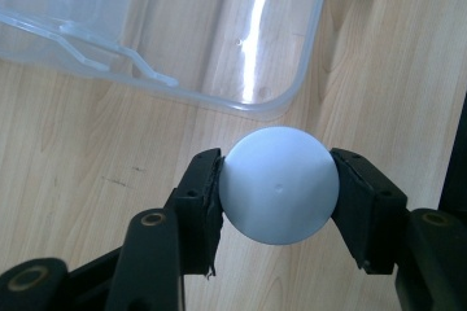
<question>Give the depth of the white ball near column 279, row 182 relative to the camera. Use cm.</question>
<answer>around 8 centimetres</answer>
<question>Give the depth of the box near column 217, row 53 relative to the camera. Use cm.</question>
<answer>around 29 centimetres</answer>
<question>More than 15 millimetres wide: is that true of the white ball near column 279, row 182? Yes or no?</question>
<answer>yes</answer>
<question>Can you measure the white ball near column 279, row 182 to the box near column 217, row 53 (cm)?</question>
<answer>around 24 centimetres</answer>
